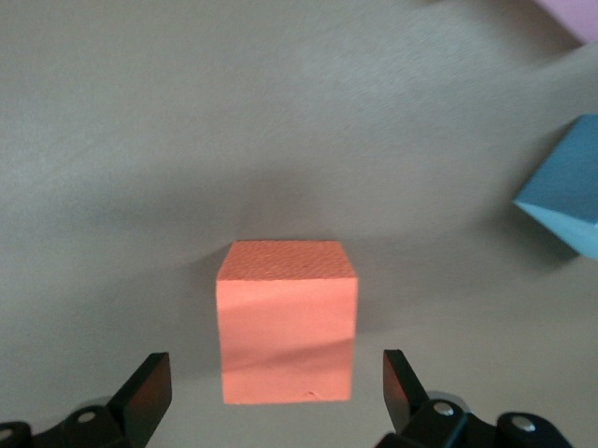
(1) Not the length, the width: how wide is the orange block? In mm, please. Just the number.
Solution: 60
